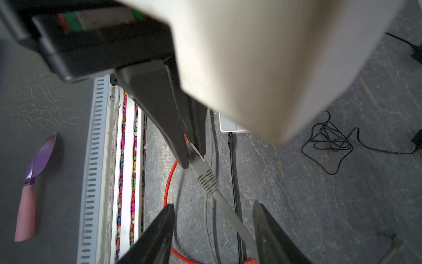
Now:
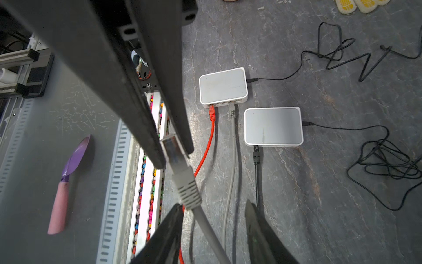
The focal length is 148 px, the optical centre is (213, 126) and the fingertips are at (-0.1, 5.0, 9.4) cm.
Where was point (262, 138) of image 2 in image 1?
[235, 125]
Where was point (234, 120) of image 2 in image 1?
[210, 111]
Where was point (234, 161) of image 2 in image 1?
[211, 148]
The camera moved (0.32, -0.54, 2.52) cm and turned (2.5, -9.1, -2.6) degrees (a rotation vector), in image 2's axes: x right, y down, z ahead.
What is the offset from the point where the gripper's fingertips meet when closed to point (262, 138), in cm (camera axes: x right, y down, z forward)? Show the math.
Same point in image 1: (235, 125)
Lens distortion: small
With the camera's turn undone = (235, 125) rotated by (-2.5, 9.1, 2.6) degrees = (260, 133)
Disparity in y = 133 − 138 = -5 px, too small to triangulate
Depth ≈ 27.9 cm
Right of the camera ≈ 9.2 cm
Down from the camera ≈ 2.0 cm
From the fingertips = (right, down, depth) − fingertips = (9.2, 2.0, 27.9) − (-0.1, 5.0, 9.4) = (9.3, -3.0, 18.5) cm
Between the fingers? no
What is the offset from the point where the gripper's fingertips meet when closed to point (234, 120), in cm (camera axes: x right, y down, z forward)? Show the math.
Same point in image 1: (210, 111)
Lens distortion: small
With the camera's turn undone = (210, 111) rotated by (-2.5, 9.1, 2.6) degrees = (234, 118)
Disparity in y = 118 − 120 = -2 px, too small to triangulate
Depth ≈ 31.1 cm
Right of the camera = (x − centre x) × depth ÷ focal length = (234 − 213) × 31.1 ÷ 148 = 4.4 cm
Down from the camera = (y − centre y) × depth ÷ focal length = (120 − 126) × 31.1 ÷ 148 = -1.3 cm
From the fingertips = (right, down, depth) − fingertips = (4.4, -1.3, 31.1) − (-0.1, 5.0, 9.4) = (4.5, -6.3, 21.7) cm
Between the fingers? no
